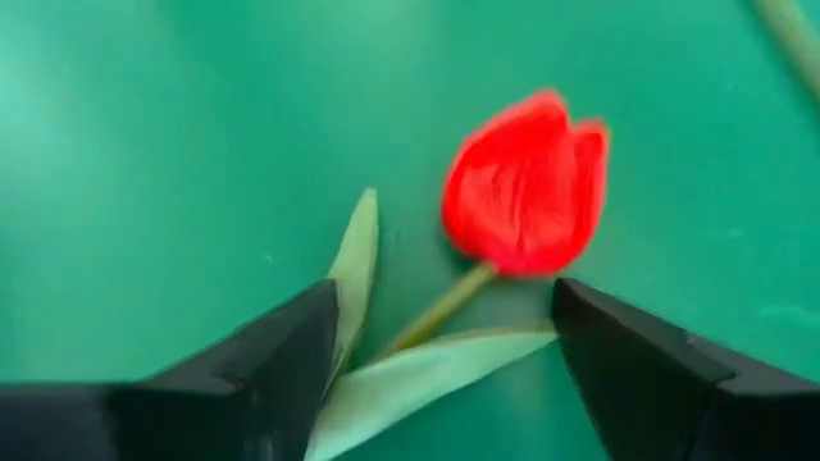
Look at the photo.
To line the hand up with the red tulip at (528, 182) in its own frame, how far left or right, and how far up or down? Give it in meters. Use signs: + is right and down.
[0.021, -0.028]
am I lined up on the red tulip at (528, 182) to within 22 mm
Nope.
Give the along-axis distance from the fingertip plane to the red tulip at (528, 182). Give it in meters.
0.012
